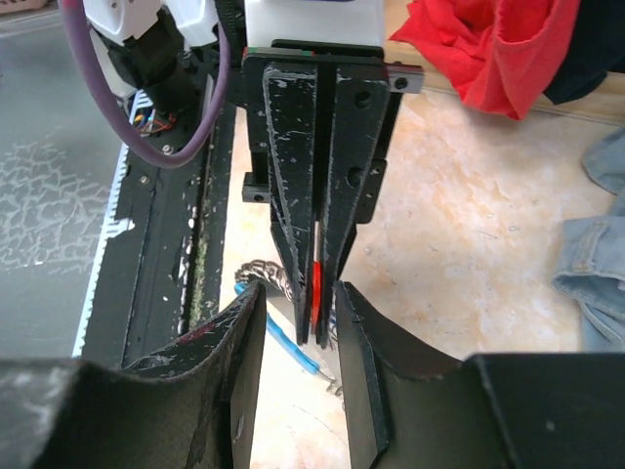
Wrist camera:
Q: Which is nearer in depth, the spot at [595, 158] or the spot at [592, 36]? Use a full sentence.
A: The nearer to the camera, of the spot at [595, 158] and the spot at [592, 36], is the spot at [592, 36].
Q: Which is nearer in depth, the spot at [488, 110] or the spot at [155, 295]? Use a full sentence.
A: The nearer to the camera, of the spot at [488, 110] and the spot at [155, 295], is the spot at [488, 110].
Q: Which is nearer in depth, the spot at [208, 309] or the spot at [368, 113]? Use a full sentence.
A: The nearer to the camera, of the spot at [208, 309] and the spot at [368, 113], is the spot at [368, 113].
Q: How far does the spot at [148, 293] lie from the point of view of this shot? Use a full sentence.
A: The spot at [148, 293] lies at roughly 43.4 centimeters from the camera.
